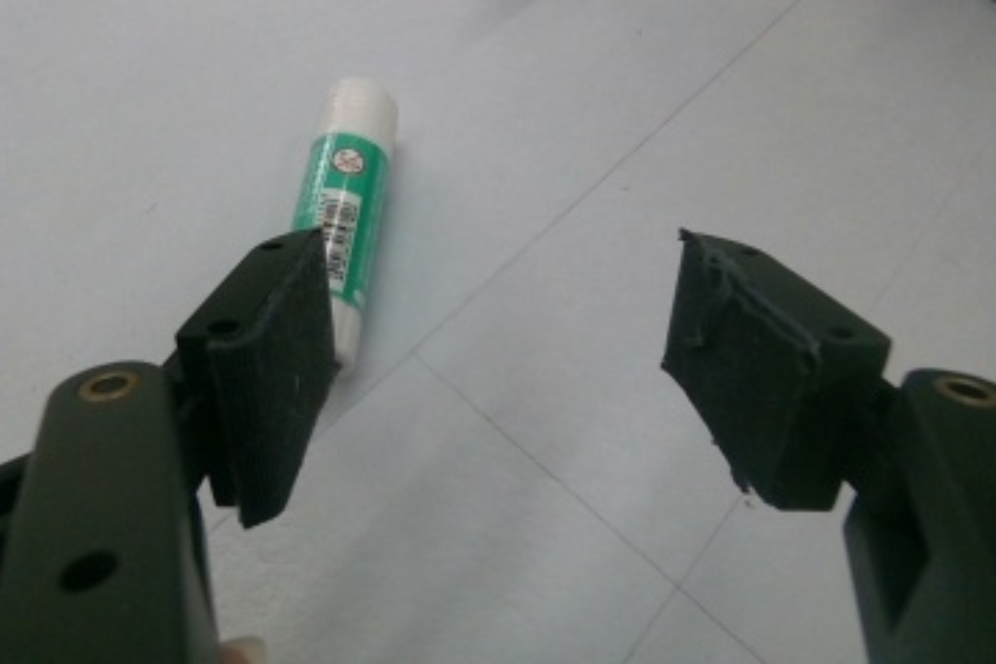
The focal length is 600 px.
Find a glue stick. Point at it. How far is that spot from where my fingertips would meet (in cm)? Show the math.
Where the fingertips would meet: at (488, 306), depth ≈ 10.8 cm
Glue stick: at (347, 208), depth ≈ 16.9 cm
Ahead = object depth − fingertip depth = 16.9 − 10.8 = 6.1 cm
Right of the fingertips ≈ -3.7 cm
Down from the fingertips ≈ -3.0 cm
Straight-line distance = √(ahead² + right² + down²) = √(6.1² + (-3.7)² + (-3.0)²) = 7.7 cm
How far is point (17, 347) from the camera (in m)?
0.17
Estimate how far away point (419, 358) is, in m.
0.17
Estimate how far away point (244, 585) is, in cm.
14.3
